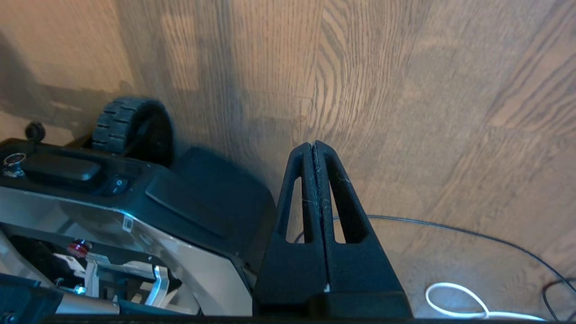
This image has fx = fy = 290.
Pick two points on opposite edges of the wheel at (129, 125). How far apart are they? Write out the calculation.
True size ~ 12.5 cm
Endpoints: (98, 118), (172, 135)
Size in pixels = sqrt((172 - 98)**2 + (135 - 118)**2) = 76 px
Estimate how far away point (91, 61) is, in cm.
48.6
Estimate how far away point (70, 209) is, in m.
0.338
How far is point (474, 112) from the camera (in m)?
0.406
